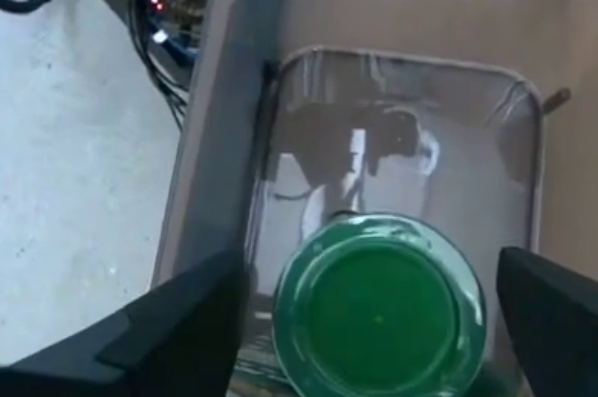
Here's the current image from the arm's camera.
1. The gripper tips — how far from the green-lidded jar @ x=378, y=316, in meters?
0.016 meters.
